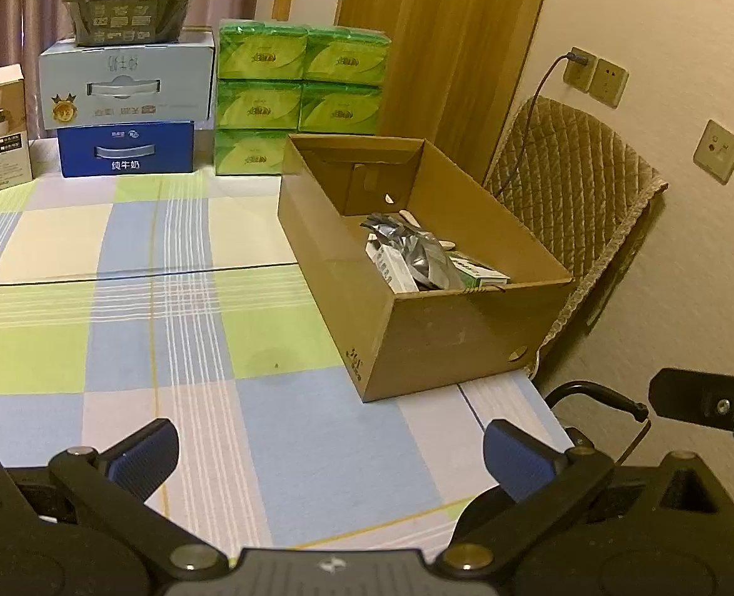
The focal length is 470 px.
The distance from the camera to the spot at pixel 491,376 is 479 millimetres.
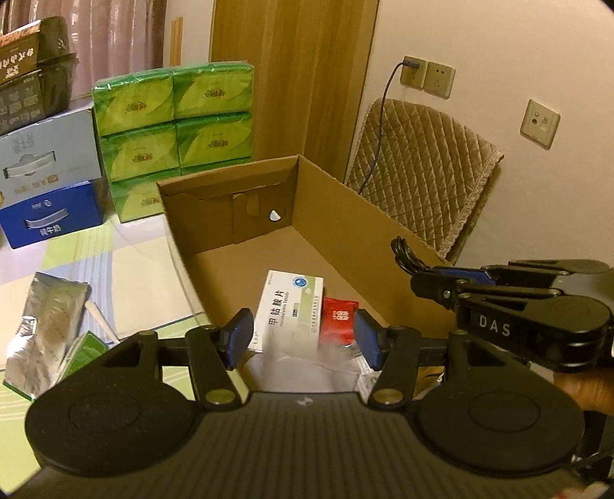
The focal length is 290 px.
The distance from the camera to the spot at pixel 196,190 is 333 millimetres.
